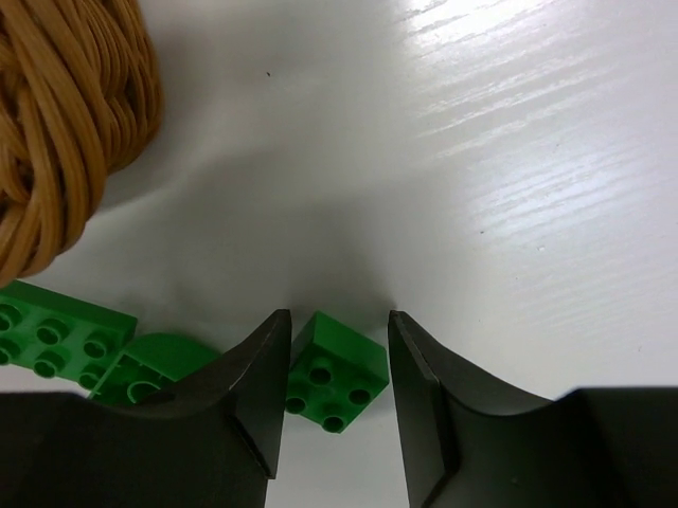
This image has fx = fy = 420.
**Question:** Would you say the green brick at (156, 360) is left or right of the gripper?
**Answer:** I'd say left.

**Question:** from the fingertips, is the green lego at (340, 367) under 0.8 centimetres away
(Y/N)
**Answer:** N

